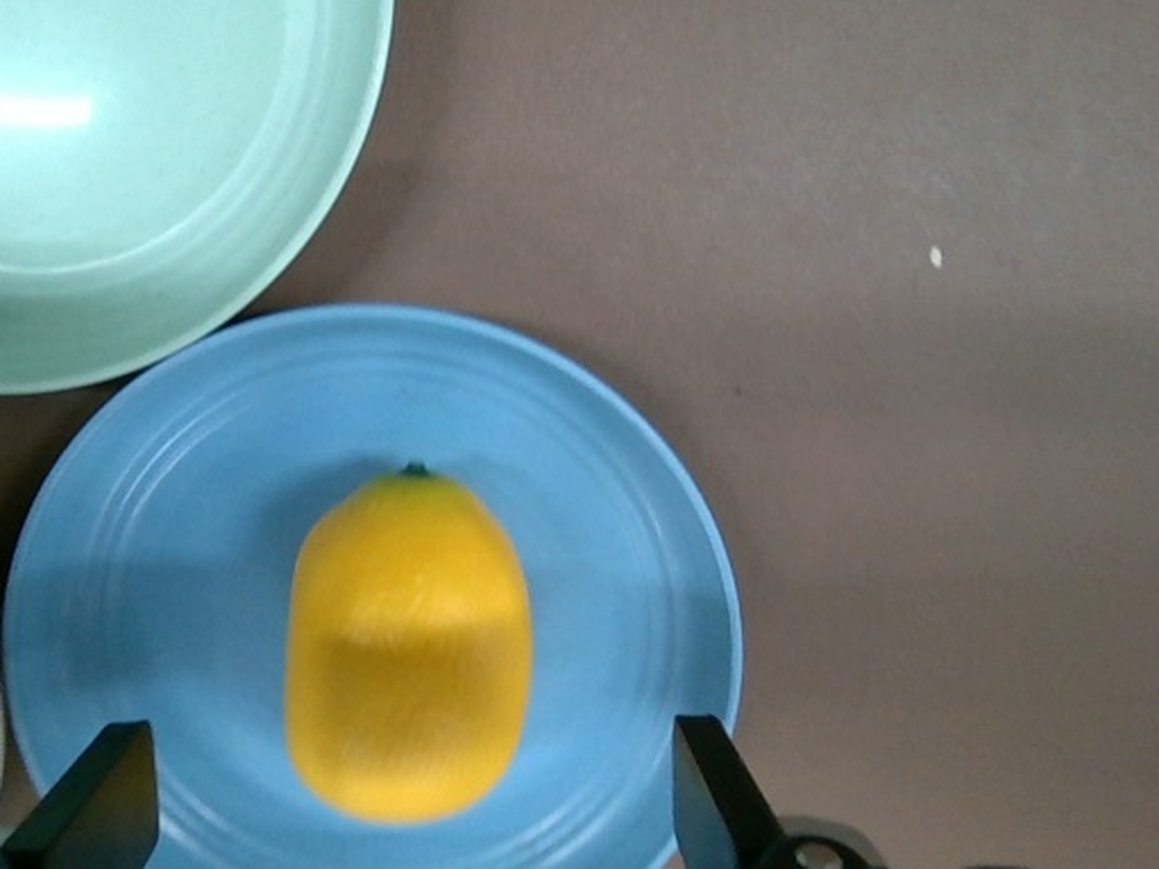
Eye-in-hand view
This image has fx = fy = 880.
Prompt: Pretend the robot grabs the mint-green plate at pixel (x=55, y=105) and brings it to the lemon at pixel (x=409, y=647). Does the gripper carry it left or right in the frame?
Response: right

Prompt: Is the lemon under 90 mm wide? Reply YES or NO.
Response: YES

Prompt: In screen terms, is the mint-green plate at pixel (x=55, y=105) up or down from the lemon?
Response: up

